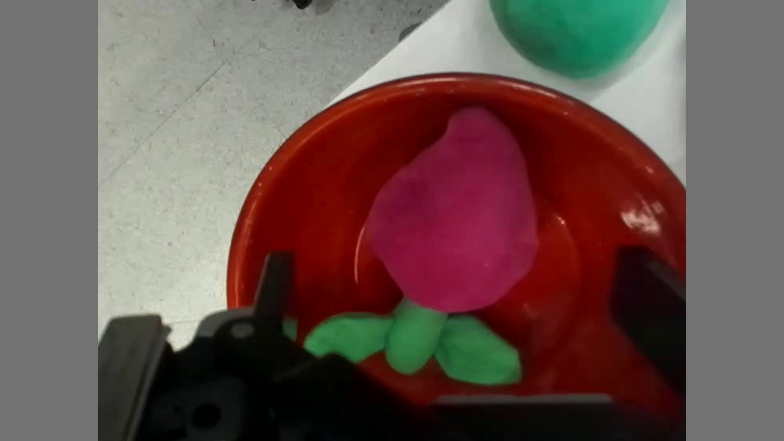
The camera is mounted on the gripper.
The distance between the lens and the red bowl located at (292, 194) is 22.2 cm.
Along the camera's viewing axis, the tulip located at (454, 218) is 20.6 cm out.
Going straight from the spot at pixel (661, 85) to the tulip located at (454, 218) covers 10.3 cm.
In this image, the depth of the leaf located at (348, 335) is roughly 24.1 cm.
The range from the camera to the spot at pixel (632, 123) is 24.2 cm.
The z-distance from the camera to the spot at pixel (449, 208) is 20.6 cm.
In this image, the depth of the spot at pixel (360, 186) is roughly 24.0 cm.
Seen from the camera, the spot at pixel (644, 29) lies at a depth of 19.8 cm.
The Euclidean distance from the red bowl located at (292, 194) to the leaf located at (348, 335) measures 6.4 cm.
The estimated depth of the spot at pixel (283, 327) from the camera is 12.4 cm.
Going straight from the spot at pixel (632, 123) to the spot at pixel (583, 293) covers 7.2 cm.
